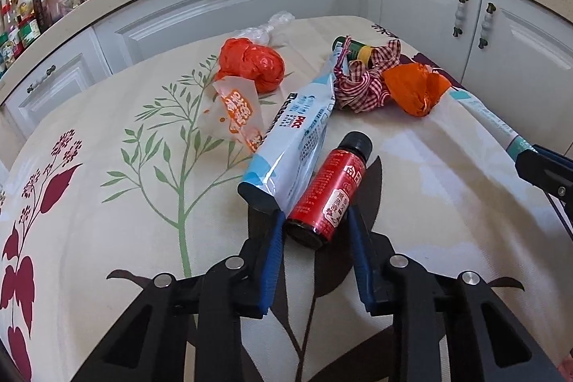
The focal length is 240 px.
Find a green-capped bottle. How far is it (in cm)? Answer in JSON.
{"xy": [352, 46], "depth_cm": 23.1}
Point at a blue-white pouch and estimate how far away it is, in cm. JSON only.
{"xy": [292, 136], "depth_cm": 12.8}
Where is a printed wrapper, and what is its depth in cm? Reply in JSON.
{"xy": [237, 112], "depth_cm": 13.9}
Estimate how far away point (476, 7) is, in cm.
39.0
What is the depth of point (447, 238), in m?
0.11
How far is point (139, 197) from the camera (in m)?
0.14
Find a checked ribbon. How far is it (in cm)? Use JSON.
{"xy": [360, 84], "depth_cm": 16.5}
